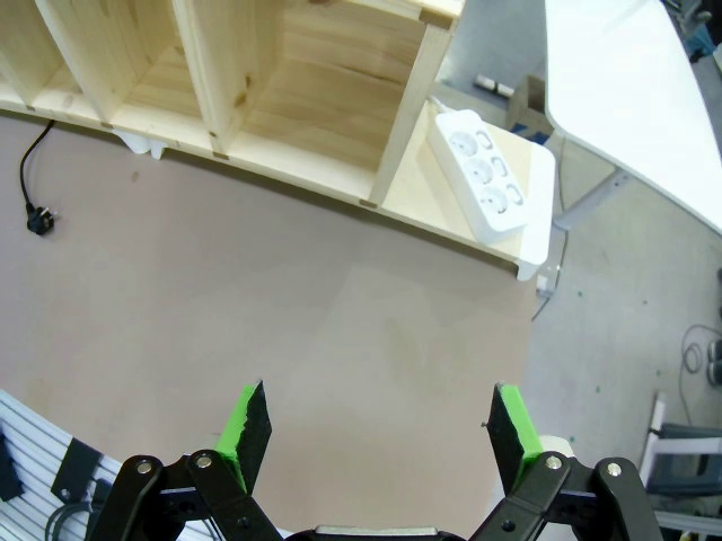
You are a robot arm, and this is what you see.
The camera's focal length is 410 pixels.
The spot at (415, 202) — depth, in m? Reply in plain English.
Approximately 0.499 m.
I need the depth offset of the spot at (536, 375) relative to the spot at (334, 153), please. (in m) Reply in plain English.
It's 0.984 m farther away.
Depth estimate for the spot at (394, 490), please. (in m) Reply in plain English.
Approximately 0.444 m.
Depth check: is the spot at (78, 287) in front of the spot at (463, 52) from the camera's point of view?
Yep
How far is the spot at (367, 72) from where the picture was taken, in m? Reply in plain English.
Roughly 0.508 m from the viewpoint.
